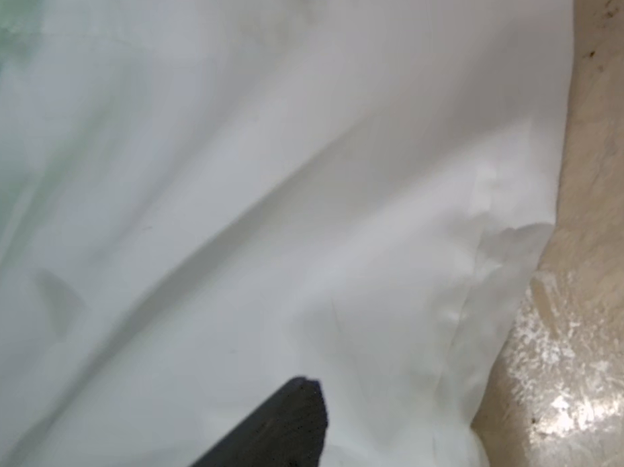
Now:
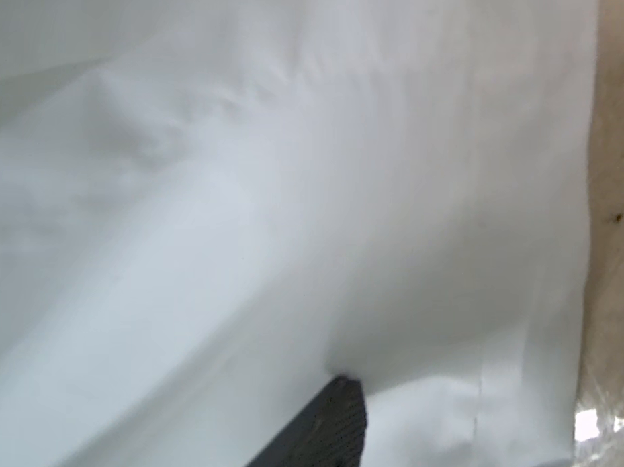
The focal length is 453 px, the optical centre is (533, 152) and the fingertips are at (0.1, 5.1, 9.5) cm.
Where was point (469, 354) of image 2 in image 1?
[492, 142]
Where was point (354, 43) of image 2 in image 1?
out of view
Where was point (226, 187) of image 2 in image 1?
[351, 30]
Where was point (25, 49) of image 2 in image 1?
out of view
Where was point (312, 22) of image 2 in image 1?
out of view
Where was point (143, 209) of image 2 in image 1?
[302, 48]
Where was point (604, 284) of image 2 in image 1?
[583, 98]
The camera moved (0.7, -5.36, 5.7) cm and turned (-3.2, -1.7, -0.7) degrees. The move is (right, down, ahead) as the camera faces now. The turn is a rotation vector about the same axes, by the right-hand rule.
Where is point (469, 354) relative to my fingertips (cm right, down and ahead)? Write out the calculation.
In image 1: (492, 142)
Lens distortion: small
Without the rotation = (492, 142) rotated by (3.2, 1.7, 0.7) degrees = (506, 116)
Parallax in y = 116 - 354 = -238 px
Pixels from centre = 116 - 152 = -36 px
Depth = (focal length · move down - pixels from centre · move ahead) / parallax = (453 · (-5.36) - (-36) · 5.7) / (-238) = (-2428.08 - (-205.2)) / (-238) = -2222.88 / (-238) = 9.3 cm
Right of the camera ≈ -1.3 cm
Down from the camera ≈ 3.9 cm
Offset = (right, down, depth) - fingertips = (-1.3, 3.9, 9.3) - (0.1, 5.1, 9.5) = (-1.4, -1.2, -0.2) cm
Would closing now pinch that exact spot? maybe
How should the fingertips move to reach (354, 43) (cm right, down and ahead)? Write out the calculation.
In image 1: out of view, so can't triangulate
Depth ≈ 9.3 cm
Right of the camera = (x - centre x) · depth / focal length = (354 - 533) · 9.3 / 453 = -3.7 cm
Down from the camera = (y - centre y) · depth / focal length = (43 - 152) · 9.3 / 453 = -2.2 cm
Offset = (right, down, depth) - fingertips = (-3.7, -2.2, 9.3) - (0.1, 5.1, 9.5) = (-3.8, -7.3, -0.2) cm
Would closing now pinch that exact spot? no
